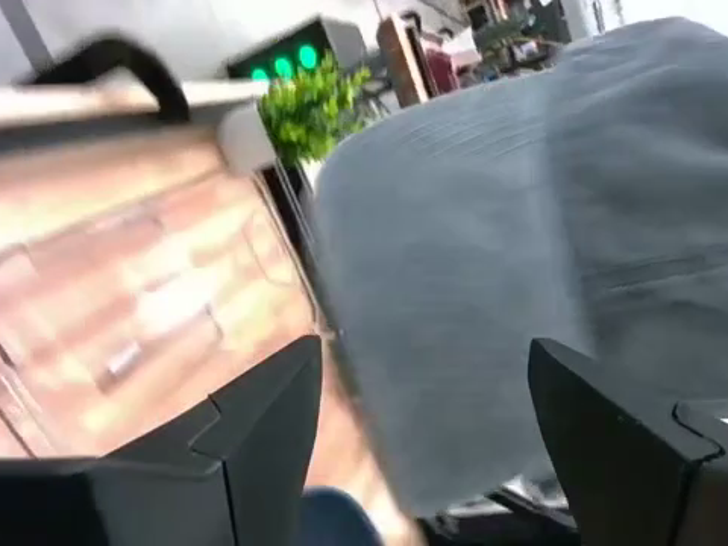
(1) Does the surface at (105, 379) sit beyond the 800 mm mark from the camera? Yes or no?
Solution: no
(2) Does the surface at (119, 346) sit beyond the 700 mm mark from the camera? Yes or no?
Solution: no
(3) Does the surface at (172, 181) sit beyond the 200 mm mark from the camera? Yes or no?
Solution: yes
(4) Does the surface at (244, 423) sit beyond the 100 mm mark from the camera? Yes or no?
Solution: no
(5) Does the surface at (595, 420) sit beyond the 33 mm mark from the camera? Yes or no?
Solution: yes
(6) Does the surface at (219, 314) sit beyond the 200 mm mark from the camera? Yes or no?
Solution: yes
